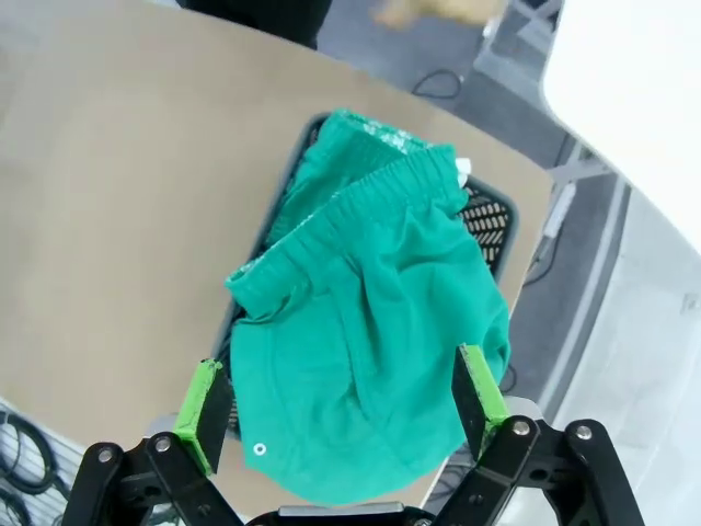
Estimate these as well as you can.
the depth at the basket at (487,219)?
40.6 centimetres
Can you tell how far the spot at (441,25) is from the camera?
139.9 centimetres
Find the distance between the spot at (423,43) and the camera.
138.8 centimetres
